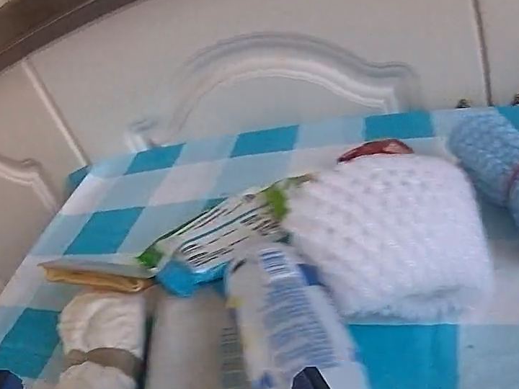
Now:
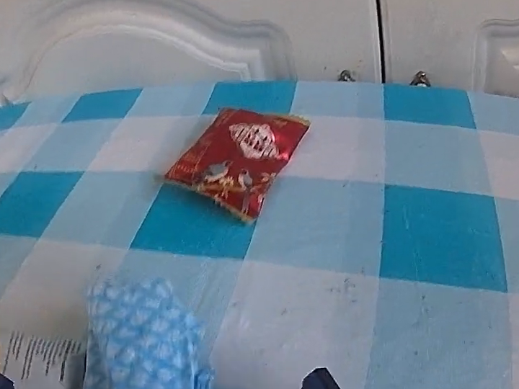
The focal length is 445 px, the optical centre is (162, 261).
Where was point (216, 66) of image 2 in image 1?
[358, 102]
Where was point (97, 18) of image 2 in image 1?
[253, 63]
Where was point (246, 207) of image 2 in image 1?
hidden
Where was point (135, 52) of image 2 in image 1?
[288, 94]
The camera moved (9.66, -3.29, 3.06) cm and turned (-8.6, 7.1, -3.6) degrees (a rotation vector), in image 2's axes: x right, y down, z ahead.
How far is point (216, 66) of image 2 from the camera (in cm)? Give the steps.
Match in image 1: (358, 102)
Lens distortion: too large to triangulate
Depth ≈ 29.9 cm
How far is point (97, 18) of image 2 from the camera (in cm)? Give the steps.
Match in image 1: (253, 63)
Lens distortion: too large to triangulate
Depth ≈ 29.4 cm
